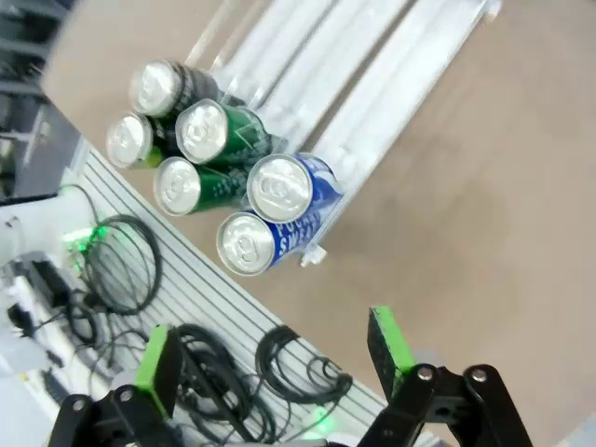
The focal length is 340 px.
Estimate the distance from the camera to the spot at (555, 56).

26.5 cm

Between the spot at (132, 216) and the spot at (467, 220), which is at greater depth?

the spot at (132, 216)

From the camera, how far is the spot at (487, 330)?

34.4 cm

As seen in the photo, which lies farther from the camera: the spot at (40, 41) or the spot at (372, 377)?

the spot at (40, 41)

